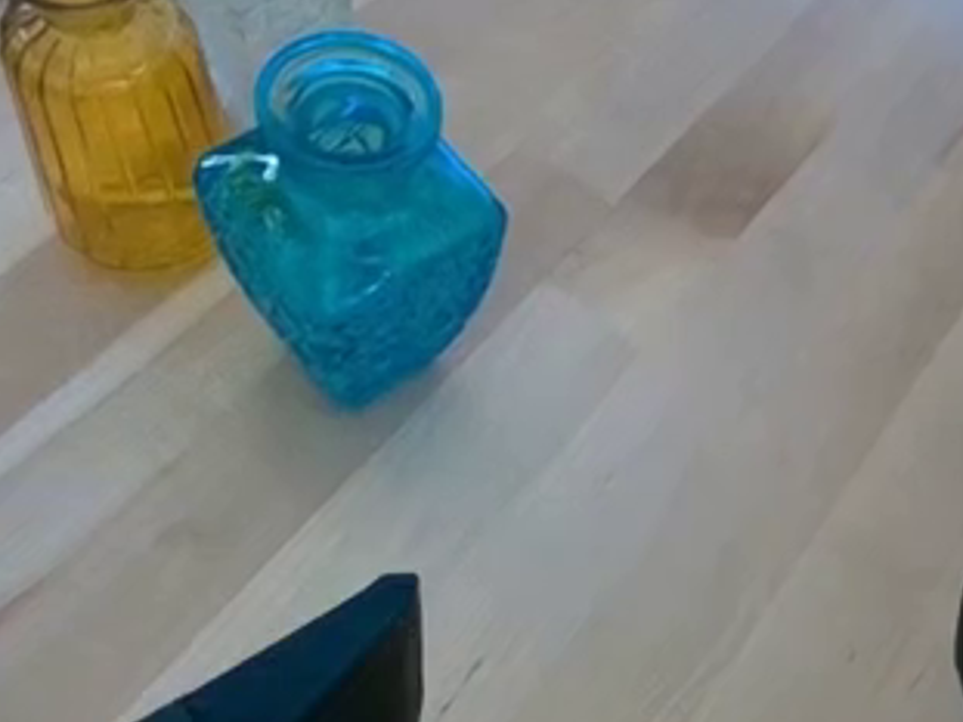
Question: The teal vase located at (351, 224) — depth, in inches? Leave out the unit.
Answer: 10.6

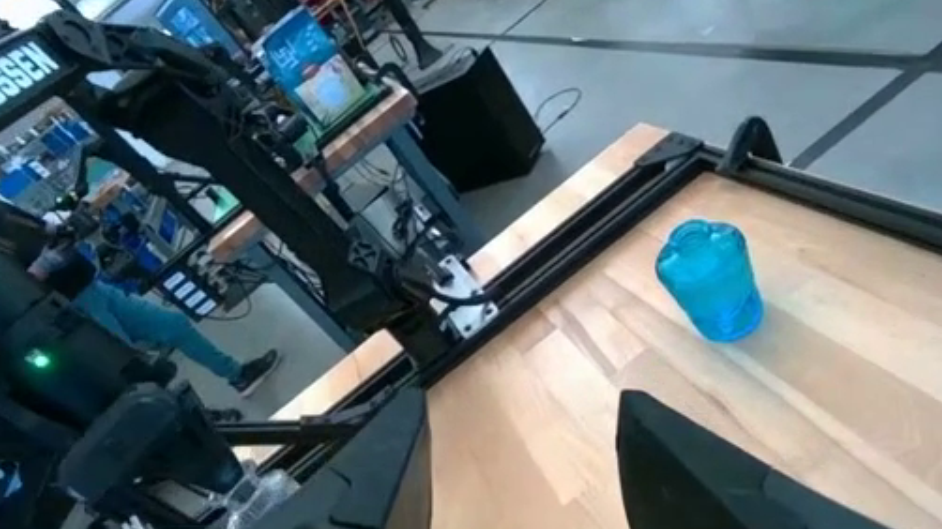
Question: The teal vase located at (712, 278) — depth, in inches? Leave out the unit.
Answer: 18.2

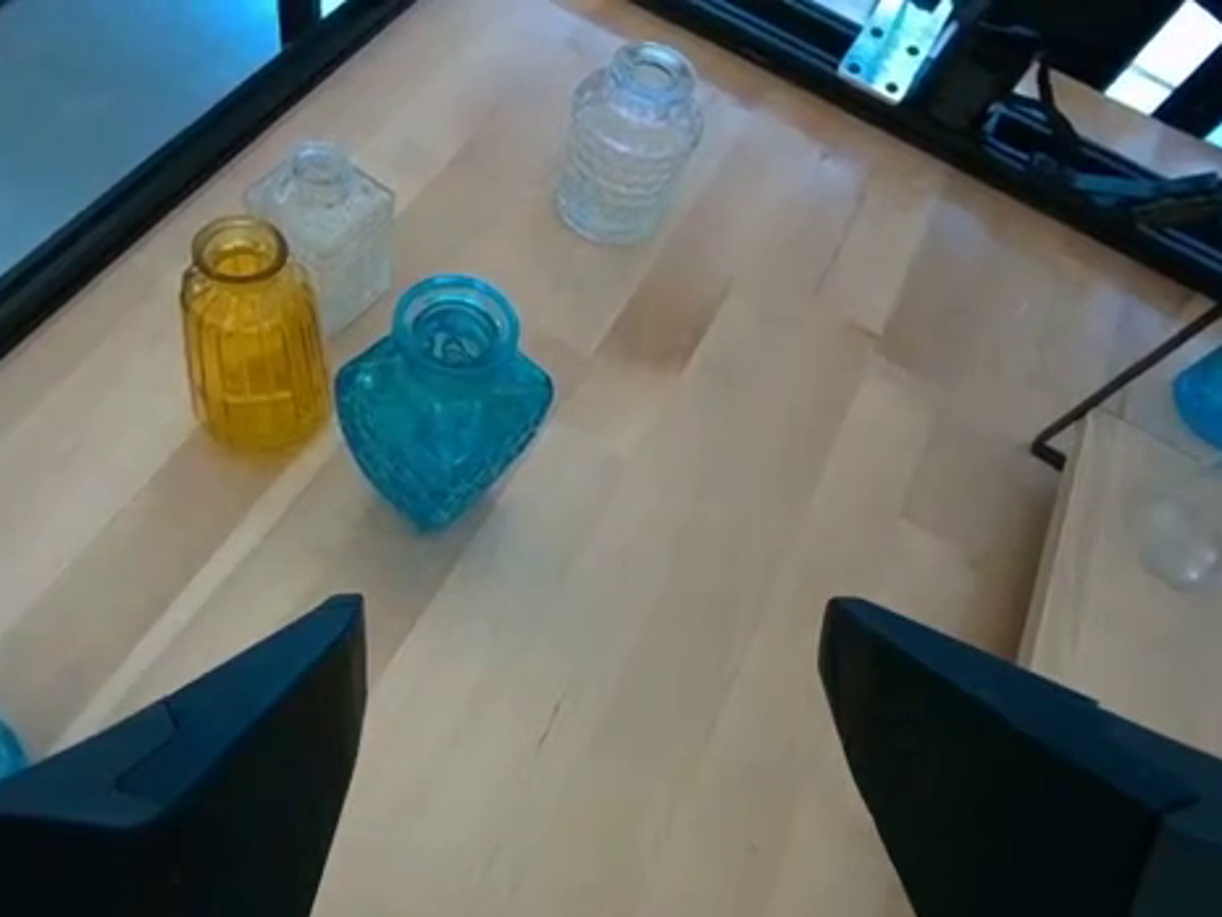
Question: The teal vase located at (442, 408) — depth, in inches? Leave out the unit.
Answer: 12.9

